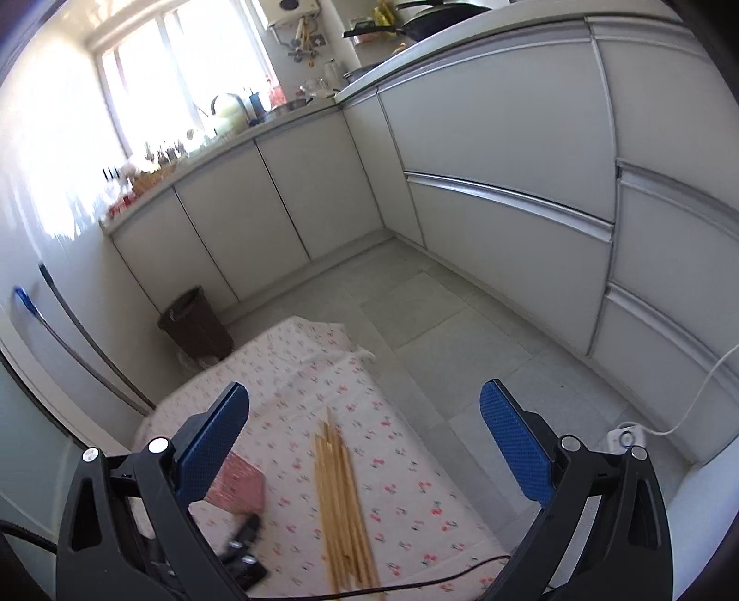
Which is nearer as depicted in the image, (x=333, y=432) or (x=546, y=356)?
(x=333, y=432)

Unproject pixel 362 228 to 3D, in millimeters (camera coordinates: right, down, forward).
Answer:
(-11, -373, 1347)

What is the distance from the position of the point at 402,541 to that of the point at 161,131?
2.117 m

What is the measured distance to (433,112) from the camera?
1.866 feet

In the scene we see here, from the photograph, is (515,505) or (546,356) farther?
(546,356)

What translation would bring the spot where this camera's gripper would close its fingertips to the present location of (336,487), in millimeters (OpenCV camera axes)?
(-39, 205, 193)

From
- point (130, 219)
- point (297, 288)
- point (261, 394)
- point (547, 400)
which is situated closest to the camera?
point (261, 394)

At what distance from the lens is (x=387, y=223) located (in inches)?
51.76

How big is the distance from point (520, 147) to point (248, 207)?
105.1 cm

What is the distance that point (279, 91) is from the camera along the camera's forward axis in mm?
1280

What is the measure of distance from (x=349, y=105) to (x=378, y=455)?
1.171 m

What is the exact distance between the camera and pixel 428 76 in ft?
1.613

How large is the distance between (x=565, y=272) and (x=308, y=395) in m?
0.550

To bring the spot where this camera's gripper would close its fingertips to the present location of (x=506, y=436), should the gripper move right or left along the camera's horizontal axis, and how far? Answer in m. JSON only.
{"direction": "right", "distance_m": 0.049}

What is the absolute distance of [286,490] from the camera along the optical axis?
1.112ft

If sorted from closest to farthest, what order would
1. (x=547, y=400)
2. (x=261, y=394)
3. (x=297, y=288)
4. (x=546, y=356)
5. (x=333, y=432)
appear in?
(x=333, y=432) → (x=261, y=394) → (x=547, y=400) → (x=546, y=356) → (x=297, y=288)

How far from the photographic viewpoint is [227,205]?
1.055 meters

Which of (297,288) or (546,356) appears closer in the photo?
(546,356)

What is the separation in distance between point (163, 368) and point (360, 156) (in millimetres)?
1262

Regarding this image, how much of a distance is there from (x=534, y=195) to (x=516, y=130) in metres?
0.132

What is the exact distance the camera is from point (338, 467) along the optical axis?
13.60 inches

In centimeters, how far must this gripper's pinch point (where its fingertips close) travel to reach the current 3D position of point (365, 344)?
79.0

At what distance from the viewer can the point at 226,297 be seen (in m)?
1.247

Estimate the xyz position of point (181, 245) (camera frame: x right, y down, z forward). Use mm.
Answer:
(-807, -263, 1046)

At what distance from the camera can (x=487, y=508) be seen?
16.46 inches

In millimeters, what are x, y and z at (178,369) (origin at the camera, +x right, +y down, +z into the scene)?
(-844, 288, 1069)

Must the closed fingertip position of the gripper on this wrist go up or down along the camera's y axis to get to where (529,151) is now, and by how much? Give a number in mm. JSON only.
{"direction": "up", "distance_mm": 315}
